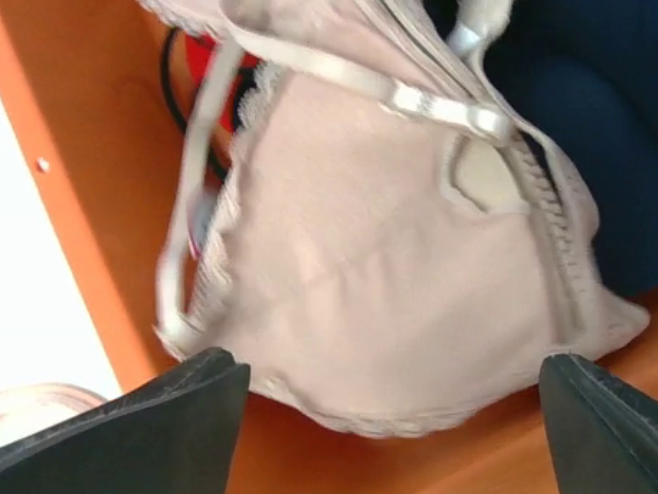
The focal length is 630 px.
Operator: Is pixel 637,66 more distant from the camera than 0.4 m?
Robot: no
